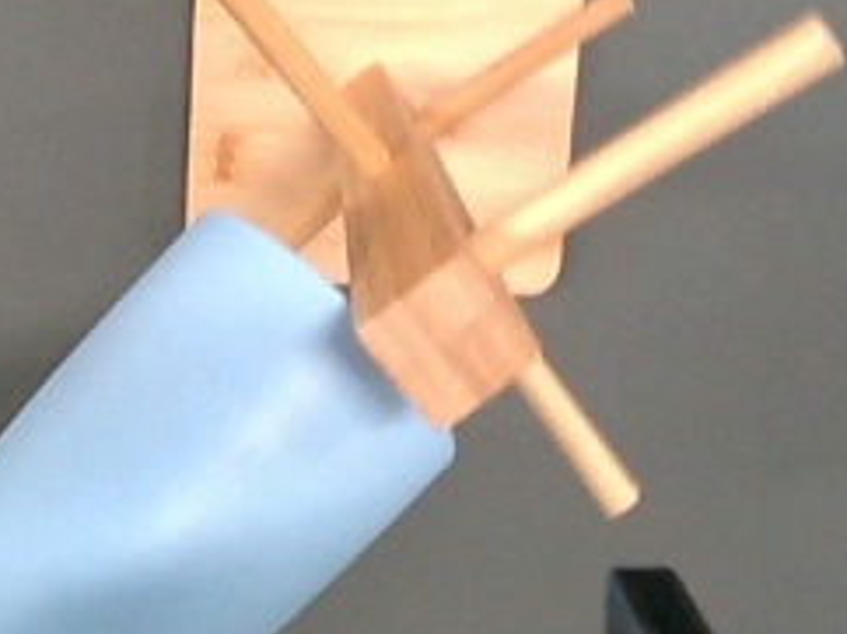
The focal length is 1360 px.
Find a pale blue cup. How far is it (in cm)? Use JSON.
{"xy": [218, 446], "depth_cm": 26.7}
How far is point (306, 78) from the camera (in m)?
0.340
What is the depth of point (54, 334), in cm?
59.9
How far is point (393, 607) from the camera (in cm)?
61.2
